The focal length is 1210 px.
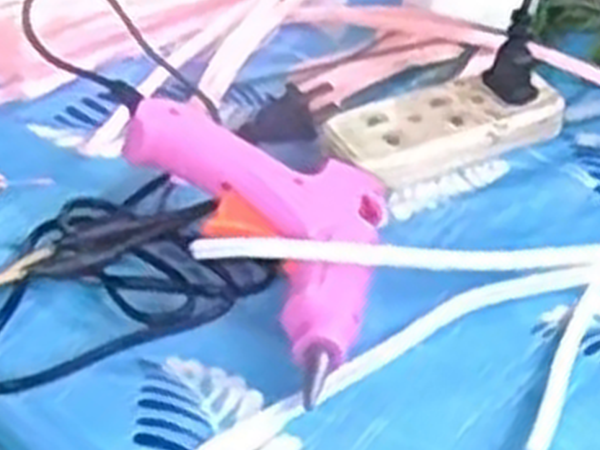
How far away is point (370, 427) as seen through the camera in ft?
1.419

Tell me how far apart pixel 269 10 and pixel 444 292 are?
0.668 feet

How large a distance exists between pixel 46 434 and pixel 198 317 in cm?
7.0

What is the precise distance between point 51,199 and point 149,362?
11.3 cm

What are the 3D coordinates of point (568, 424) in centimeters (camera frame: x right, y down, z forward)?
(9.5, 7.1, 42.9)

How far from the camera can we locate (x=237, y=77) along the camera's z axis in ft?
1.933

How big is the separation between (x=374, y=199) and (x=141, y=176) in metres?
0.108

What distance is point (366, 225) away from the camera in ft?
1.595

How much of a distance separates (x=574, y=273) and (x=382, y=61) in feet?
0.559

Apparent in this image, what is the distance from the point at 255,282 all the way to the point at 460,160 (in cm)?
11.5

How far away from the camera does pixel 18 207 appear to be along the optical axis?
1.747 ft

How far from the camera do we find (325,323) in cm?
44.8

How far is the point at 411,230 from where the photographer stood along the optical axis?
0.509 meters

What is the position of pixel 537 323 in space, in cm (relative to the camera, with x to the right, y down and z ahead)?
(9.2, 3.9, 47.0)

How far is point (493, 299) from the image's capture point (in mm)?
475

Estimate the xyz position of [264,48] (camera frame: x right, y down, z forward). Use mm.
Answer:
(-18, -89, 609)

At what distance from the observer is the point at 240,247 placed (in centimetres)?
45.9

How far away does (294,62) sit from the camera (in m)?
0.604
